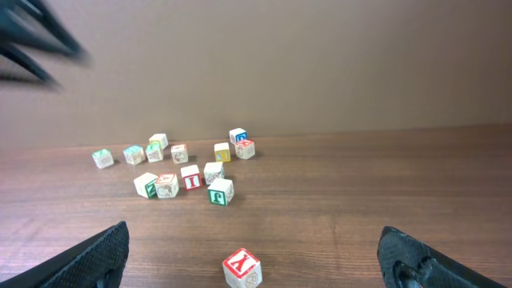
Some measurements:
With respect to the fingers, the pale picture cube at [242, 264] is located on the left.
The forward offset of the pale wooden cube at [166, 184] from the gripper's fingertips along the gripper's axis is twenty-nine centimetres.
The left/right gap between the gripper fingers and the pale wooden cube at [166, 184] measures fifteen centimetres to the left.
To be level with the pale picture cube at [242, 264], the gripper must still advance twelve centimetres.
